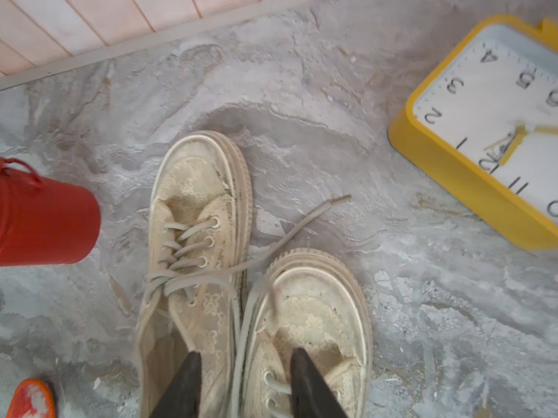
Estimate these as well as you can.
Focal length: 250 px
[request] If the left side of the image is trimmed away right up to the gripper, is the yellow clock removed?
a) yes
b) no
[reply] b)
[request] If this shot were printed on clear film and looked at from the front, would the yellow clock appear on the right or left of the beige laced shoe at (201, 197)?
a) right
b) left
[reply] a)
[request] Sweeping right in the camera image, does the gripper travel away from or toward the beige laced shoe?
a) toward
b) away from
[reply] b)
